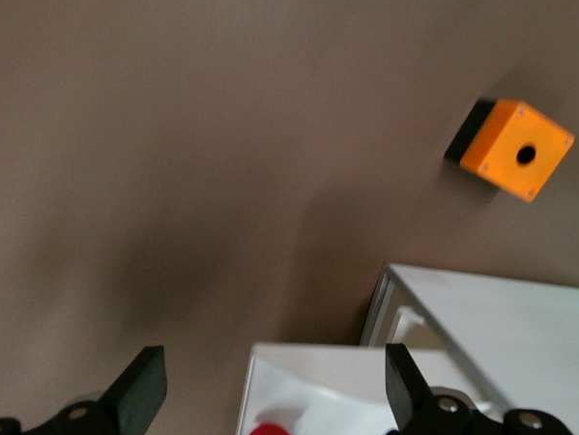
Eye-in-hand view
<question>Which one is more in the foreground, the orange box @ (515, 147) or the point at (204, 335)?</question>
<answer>When the orange box @ (515, 147) and the point at (204, 335) are compared by distance to the camera, the closer is the orange box @ (515, 147).</answer>
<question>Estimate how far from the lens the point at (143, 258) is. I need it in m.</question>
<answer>The point at (143, 258) appears at a camera distance of 0.408 m.</answer>
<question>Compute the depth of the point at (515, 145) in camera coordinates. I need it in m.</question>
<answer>The point at (515, 145) appears at a camera distance of 0.349 m.</answer>
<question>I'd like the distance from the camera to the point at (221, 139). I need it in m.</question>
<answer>The point at (221, 139) is at a depth of 0.372 m.</answer>
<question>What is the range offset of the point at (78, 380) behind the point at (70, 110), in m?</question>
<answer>The additional distance from the camera to the point at (78, 380), beyond the point at (70, 110), is 0.113 m.</answer>
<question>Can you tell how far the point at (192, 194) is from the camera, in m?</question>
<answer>The camera is separated from the point at (192, 194) by 0.389 m.</answer>
